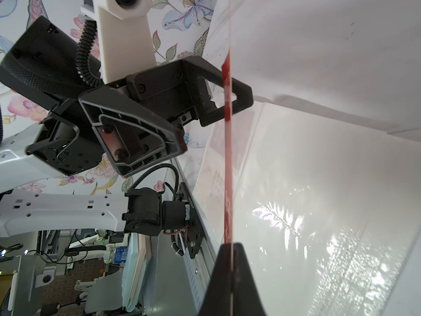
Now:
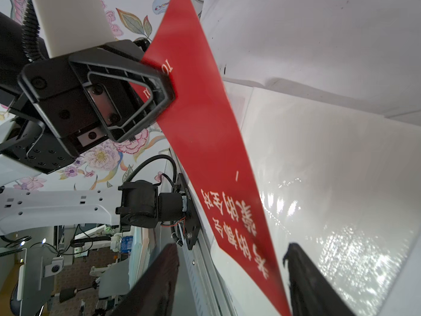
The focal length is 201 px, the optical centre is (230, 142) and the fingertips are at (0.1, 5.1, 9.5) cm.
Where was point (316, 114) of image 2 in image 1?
[322, 128]
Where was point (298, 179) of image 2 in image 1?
[307, 187]
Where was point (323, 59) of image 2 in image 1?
[330, 81]
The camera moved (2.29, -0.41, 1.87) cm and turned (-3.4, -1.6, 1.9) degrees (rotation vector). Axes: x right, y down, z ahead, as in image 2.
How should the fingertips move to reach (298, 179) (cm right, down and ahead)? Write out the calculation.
In image 1: (307, 187)
Lens distortion: small
Corrected for the turn = (307, 187) rotated by (3.4, 1.6, -1.9) degrees = (314, 172)
Shift in x = 314 - 298 = 16 px
Pixels from centre = 314 - 230 = 84 px
Depth = (focal length · move right - pixels from centre · move ahead) / shift = (201 · 2.29 - 84 · 1.87) / 16 = (460.29 - 157.08) / 16 = 303.21 / 16 = 19.0 cm
Right of the camera ≈ 6.4 cm
Down from the camera ≈ 3.2 cm
From the fingertips = (right, down, depth) - fingertips = (6.4, 3.2, 19.0) - (0.1, 5.1, 9.5) = (6.3, -1.9, 9.5) cm
Between the fingers? no
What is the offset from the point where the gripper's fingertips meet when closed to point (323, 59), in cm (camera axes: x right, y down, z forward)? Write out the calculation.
In image 1: (330, 81)
Lens distortion: small
Corrected for the turn = (330, 81) rotated by (3.4, 1.6, -1.9) degrees = (337, 63)
Shift in x = 337 - 323 = 14 px
Pixels from centre = 337 - 230 = 107 px
Depth = (focal length · move right - pixels from centre · move ahead) / shift = (201 · 2.29 - 107 · 1.87) / 14 = (460.29 - 200.09) / 14 = 260.2 / 14 = 18.6 cm
Right of the camera ≈ 8.7 cm
Down from the camera ≈ -7.2 cm
From the fingertips = (right, down, depth) - fingertips = (8.7, -7.2, 18.6) - (0.1, 5.1, 9.5) = (8.6, -12.3, 9.1) cm
Between the fingers? no
